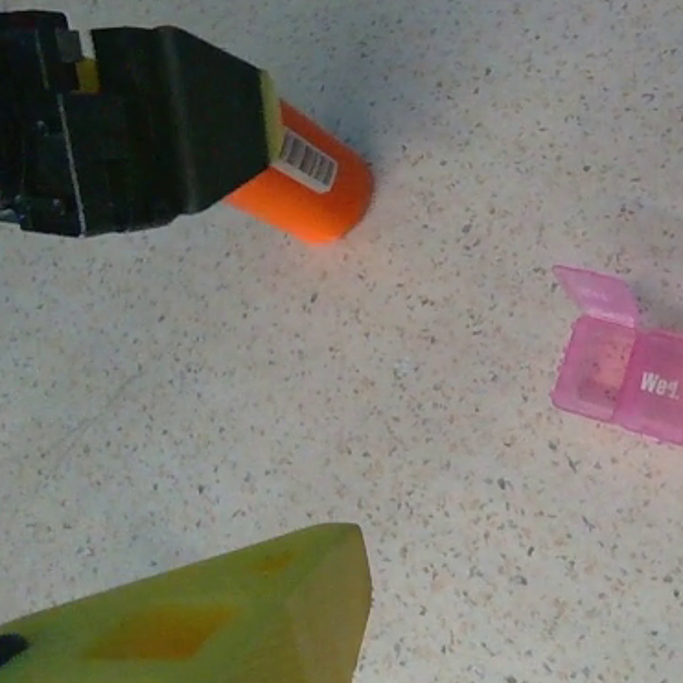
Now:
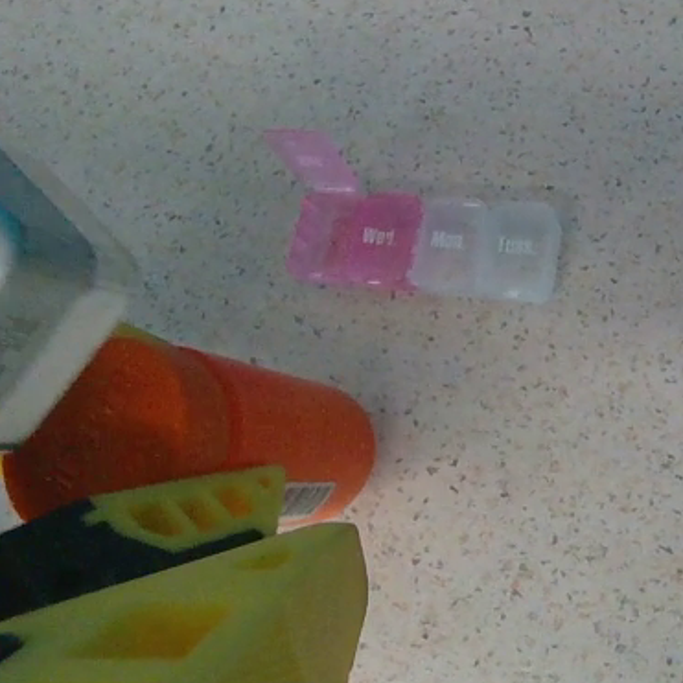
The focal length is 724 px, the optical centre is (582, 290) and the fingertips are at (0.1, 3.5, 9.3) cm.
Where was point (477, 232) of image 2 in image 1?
out of view
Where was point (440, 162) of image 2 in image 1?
out of view
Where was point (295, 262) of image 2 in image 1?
[558, 385]
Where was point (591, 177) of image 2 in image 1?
out of view
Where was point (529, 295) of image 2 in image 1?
out of view
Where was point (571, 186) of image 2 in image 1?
out of view
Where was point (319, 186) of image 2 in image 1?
[594, 311]
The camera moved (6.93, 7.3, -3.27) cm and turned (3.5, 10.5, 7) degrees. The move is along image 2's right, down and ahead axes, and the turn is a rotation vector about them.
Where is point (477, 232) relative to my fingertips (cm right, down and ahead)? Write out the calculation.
Match in image 1: out of view, so can't triangulate
Depth by eye: about 29.4 cm
Right of the camera = (x - centre x) * depth / focal length = (477 - 582) * 29.4 / 724 = -4.3 cm
Down from the camera = (y - centre y) * depth / focal length = (232 - 290) * 29.4 / 724 = -2.4 cm
From the fingertips = (right, down, depth) - fingertips = (-4.3, -2.4, 29.4) - (0.1, 3.5, 9.3) = (-4.4, -5.9, 20.1) cm
Between the fingers? no
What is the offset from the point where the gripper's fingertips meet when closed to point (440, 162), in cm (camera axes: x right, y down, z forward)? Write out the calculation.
Match in image 1: out of view, so can't triangulate
Depth by eye: about 33.4 cm
Right of the camera = (x - centre x) * depth / focal length = (440 - 582) * 33.4 / 724 = -6.6 cm
Down from the camera = (y - centre y) * depth / focal length = (162 - 290) * 33.4 / 724 = -5.9 cm
From the fingertips = (right, down, depth) - fingertips = (-6.6, -5.9, 33.4) - (0.1, 3.5, 9.3) = (-6.7, -9.4, 24.1) cm
Between the fingers? no
